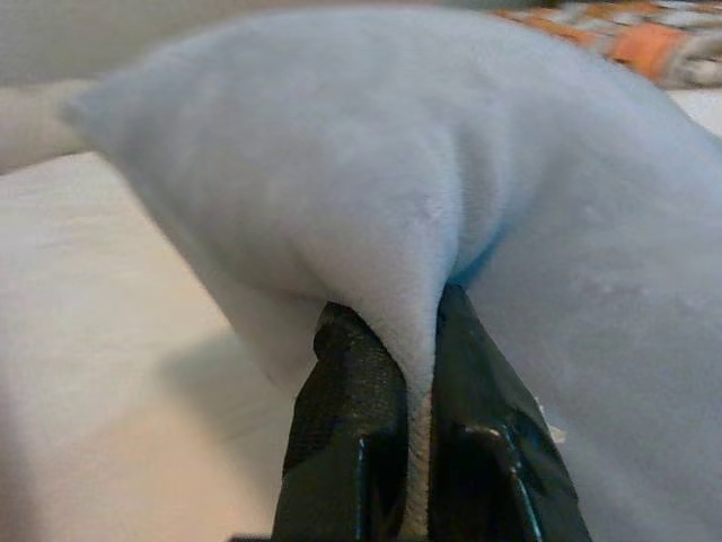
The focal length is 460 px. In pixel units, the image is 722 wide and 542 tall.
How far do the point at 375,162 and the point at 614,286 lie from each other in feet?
0.199

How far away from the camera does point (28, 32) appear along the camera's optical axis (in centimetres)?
88.7

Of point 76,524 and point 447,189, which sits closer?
point 447,189

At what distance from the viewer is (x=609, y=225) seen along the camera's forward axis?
0.111 metres

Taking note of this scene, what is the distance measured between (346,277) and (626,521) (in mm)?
60

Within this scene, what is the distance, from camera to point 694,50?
87.1cm

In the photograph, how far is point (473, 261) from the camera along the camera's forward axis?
0.103 m

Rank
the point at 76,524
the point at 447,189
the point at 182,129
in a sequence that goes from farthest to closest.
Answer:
1. the point at 76,524
2. the point at 182,129
3. the point at 447,189

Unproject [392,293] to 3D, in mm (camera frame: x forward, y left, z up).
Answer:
(71, -4, -4)

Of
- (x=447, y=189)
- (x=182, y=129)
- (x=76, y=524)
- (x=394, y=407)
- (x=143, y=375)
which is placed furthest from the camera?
(x=143, y=375)

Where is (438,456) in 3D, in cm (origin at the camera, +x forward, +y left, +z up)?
(6.2, -1.0, -2.5)

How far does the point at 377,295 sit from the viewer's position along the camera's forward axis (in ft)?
0.235

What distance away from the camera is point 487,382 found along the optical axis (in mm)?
62

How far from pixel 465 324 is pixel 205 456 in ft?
0.905

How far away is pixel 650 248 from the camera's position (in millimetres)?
106

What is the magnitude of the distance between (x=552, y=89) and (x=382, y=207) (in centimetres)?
8.4

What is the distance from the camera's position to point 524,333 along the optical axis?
100 mm

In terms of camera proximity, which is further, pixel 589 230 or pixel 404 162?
pixel 589 230

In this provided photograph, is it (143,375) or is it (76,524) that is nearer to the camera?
(76,524)

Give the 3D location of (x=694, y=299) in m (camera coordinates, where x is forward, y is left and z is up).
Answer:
(0.096, -0.070, -0.006)

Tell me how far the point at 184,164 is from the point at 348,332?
0.097 m

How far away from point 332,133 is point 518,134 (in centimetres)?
4.7

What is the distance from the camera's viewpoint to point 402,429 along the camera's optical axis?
0.204 feet
